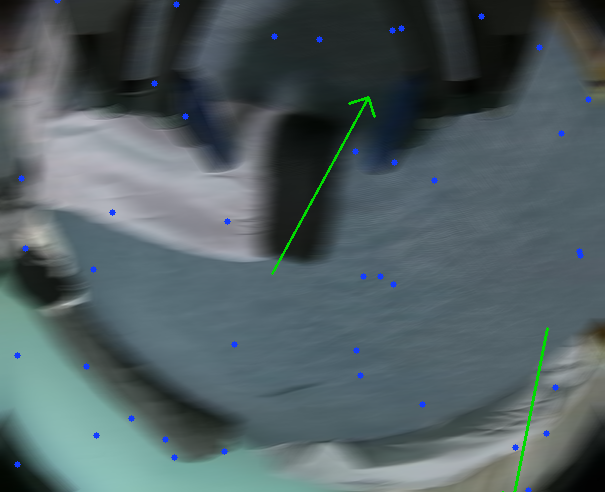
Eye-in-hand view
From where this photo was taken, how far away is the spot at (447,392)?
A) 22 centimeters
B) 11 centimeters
A
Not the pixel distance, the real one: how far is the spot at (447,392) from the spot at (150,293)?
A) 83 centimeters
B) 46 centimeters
B
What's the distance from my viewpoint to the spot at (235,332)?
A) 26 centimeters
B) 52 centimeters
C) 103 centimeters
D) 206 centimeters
A
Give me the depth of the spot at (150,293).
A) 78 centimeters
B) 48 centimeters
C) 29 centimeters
C
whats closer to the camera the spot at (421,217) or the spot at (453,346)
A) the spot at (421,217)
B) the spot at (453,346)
A
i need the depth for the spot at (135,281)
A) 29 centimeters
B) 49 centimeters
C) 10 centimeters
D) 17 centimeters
A
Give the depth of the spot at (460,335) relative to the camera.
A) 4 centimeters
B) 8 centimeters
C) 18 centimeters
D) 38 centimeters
C
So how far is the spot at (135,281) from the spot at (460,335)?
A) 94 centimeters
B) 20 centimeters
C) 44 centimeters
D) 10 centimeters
C
